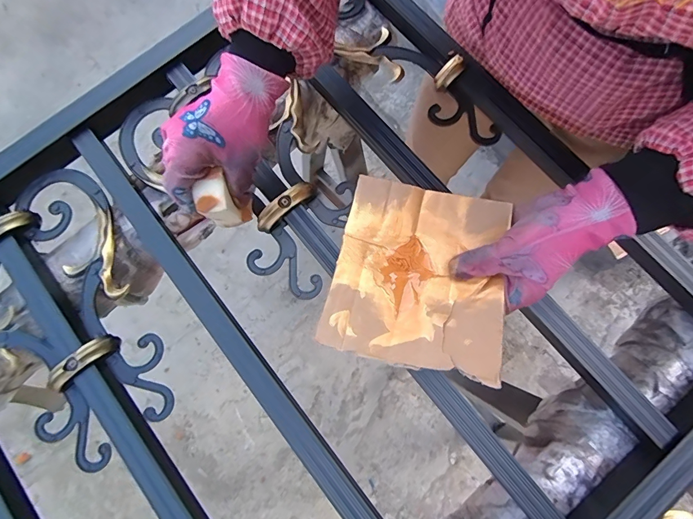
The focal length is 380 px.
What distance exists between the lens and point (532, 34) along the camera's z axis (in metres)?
0.35

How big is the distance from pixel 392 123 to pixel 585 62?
930 mm

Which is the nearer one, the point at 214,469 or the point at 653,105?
the point at 653,105

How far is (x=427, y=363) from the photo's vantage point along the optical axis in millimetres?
290

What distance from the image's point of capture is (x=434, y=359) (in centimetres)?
29.0

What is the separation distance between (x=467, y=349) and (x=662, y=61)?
290mm

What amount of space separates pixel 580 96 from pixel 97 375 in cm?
55.8

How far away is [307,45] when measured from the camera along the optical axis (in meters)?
0.31

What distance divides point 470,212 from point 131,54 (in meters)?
1.50

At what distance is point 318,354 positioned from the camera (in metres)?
1.10

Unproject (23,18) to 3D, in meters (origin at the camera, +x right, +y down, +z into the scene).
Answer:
(-1.116, -0.836, 1.312)

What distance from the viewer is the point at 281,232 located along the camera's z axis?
1.377 ft

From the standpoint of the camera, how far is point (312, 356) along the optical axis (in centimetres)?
110.0

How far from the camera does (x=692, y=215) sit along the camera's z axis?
0.25m

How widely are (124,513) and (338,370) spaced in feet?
2.26

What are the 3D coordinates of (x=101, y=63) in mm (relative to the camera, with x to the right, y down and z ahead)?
(-855, -684, 1321)

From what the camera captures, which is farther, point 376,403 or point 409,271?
point 376,403

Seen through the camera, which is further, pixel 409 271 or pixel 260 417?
pixel 260 417

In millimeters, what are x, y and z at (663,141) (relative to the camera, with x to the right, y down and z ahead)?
(212, -79, 253)

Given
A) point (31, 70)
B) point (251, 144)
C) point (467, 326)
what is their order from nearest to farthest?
1. point (467, 326)
2. point (251, 144)
3. point (31, 70)

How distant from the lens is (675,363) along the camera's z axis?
397 mm

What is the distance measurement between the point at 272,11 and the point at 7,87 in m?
1.49

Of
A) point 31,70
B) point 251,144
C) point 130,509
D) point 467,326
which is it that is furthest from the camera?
point 31,70
